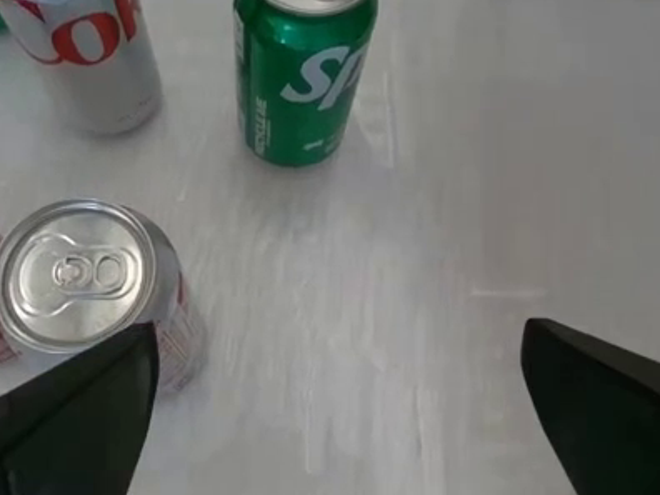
The spot at (157, 232) has a depth from the camera of 18.7 cm.
The spot at (32, 282) has a depth from the camera of 16.8 cm.
The spot at (589, 67) has a depth from the camera of 38.9 cm.
The spot at (119, 250) has a depth from the camera of 17.6 cm.
The spot at (297, 25) has a depth from the camera of 22.6 cm.
The spot at (315, 310) has a depth from the camera of 30.1 cm.
The distance from the spot at (157, 232) to the spot at (315, 310) is 13.2 cm.
